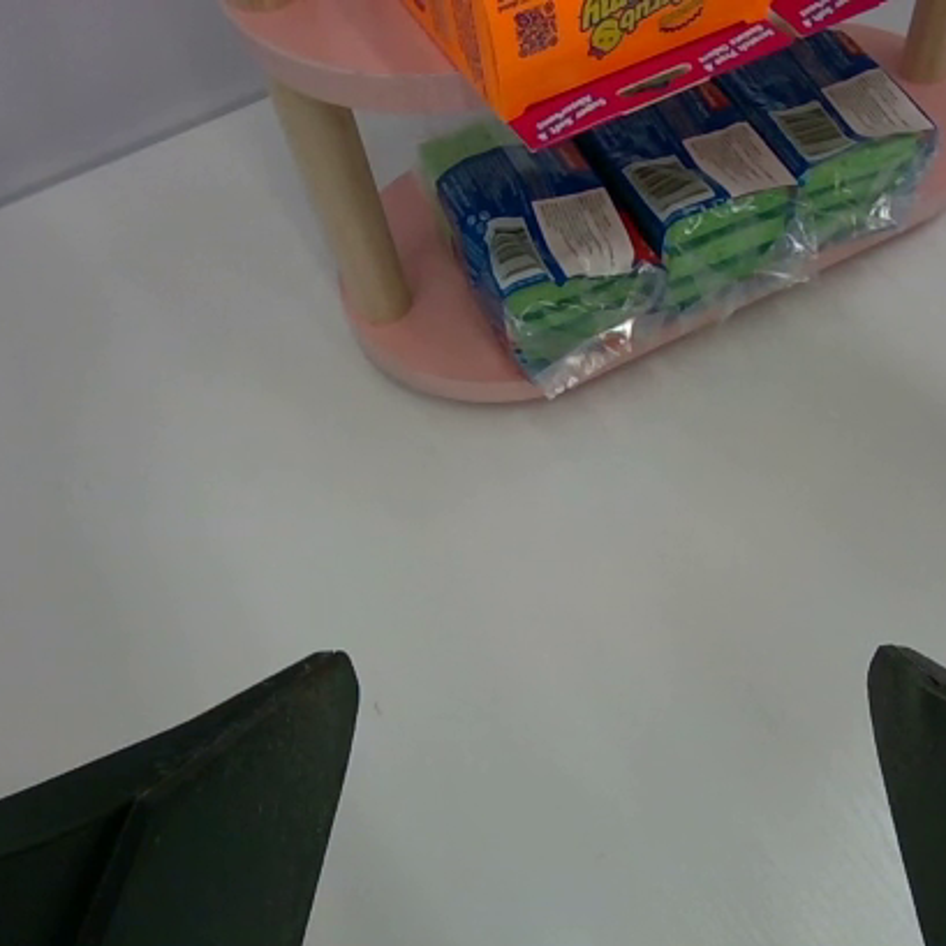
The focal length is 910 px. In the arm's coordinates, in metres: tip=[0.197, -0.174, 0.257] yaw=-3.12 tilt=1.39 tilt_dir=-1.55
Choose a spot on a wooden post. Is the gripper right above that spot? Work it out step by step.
Wooden post: at (322, 132)
Spot straight below the gripper: (632, 906)
Gap right in the picture ~ -0.117 m
Gap up in the picture ~ 0.264 m
Picture right, in the arm's axes = (cos(yaw), sin(yaw)) = (cos(-3.12), sin(-3.12)) = (-1.000, -0.022)
Picture up, in the arm's axes = (-sin(yaw), cos(yaw)) = (0.022, -1.000)
Move = gap right * picture right + gap up * picture up = -0.117 * (-1.000, -0.022) + 0.264 * (0.022, -1.000) = (0.123, -0.261) m
Target = tip + move = (0.197, -0.174) + (0.123, -0.261) = (0.320, -0.435) m
Length of the move = sqrt(0.123**2 + (-0.261)**2) = 0.289 m
Lined up (within 0.02 m)? 0.289 >= 0.02, so no
